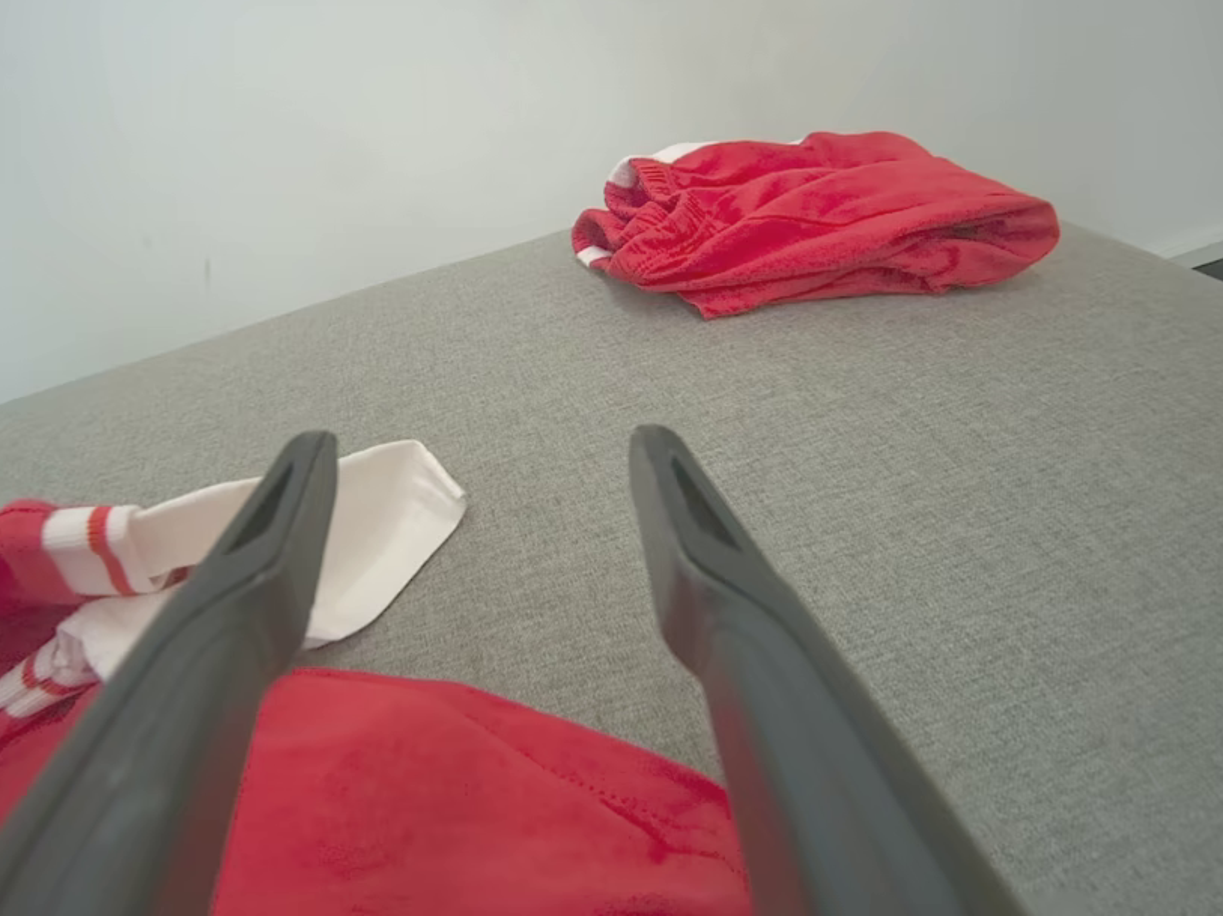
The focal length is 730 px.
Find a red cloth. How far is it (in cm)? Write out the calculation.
Pixel: (745, 226)
Edge pixels: (574, 243), (1038, 199)
Size in pixels = sqrt((1038 - 574)**2 + (243 - 199)**2) = 466 px
Real size ~ 20.7 cm
Depth = focal length * real size / size in pixels = 730 * 20.7 / 466 = 32.4 cm
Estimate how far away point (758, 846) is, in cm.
6.6
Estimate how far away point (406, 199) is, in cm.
60.4
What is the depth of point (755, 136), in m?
0.622
